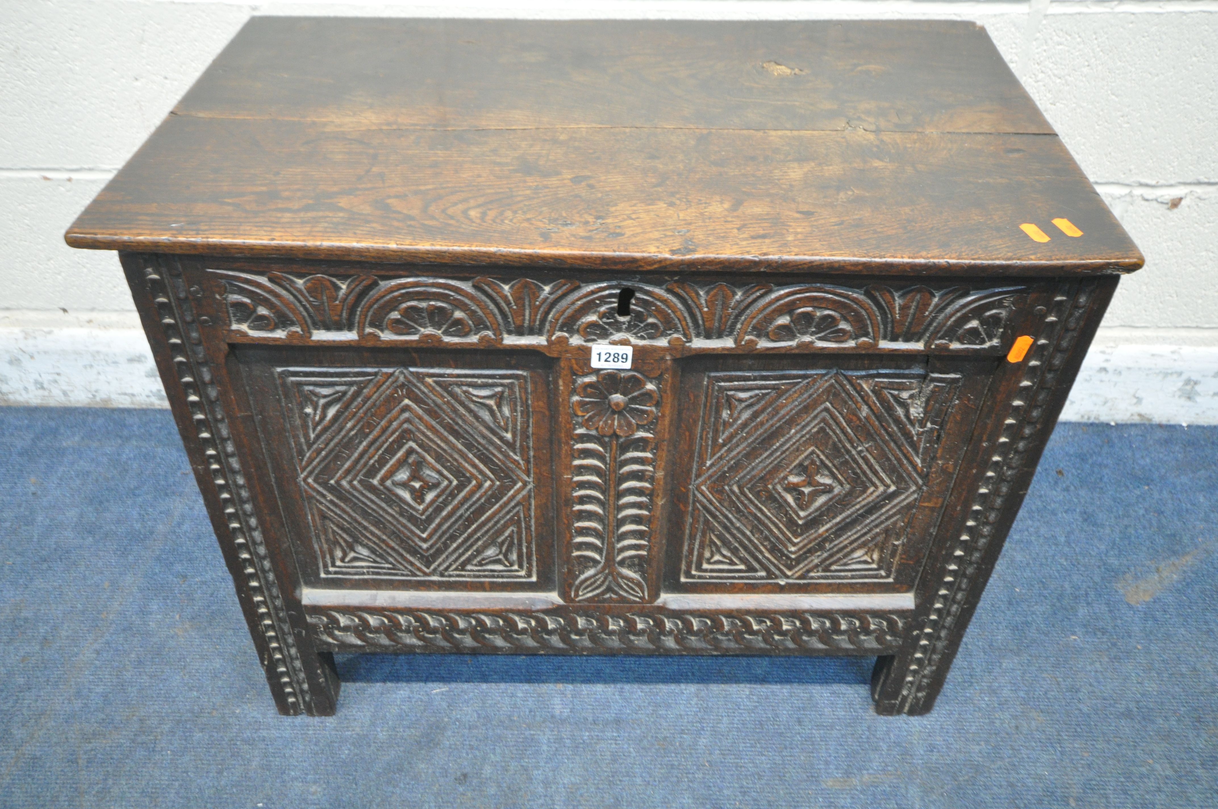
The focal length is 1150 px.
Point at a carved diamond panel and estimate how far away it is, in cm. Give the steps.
Position in the image: (809, 473)
Opposite edges: (685, 541), (957, 388)
Apparent span = √((957 − 685)² + (541 − 388)²) = 312 px
Actual span ≈ 26.6 cm
Distance from the camera = focal length × actual span / apparent span = 1150 × 26.6 / 312 = 98.0 cm
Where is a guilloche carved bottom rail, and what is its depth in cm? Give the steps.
Position in the image: (606, 633)
Opposite edges: (308, 623), (898, 637)
Apparent span = √((898 − 308)² + (637 − 623)²) = 590 px
Actual span ≈ 55.9 cm
Distance from the camera = focal length × actual span / apparent span = 1150 × 55.9 / 590 = 109.0 cm
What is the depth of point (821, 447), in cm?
96.2
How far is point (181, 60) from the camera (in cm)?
124.5
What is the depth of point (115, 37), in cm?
123.0
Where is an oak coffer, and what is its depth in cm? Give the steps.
Position in the image: (608, 333)
Opposite edges: (147, 325), (1090, 333)
Apparent span = √((1090 − 147)² + (333 − 325)²) = 943 px
Actual span ≈ 77.3 cm
Distance from the camera = focal length × actual span / apparent span = 1150 × 77.3 / 943 = 94.3 cm
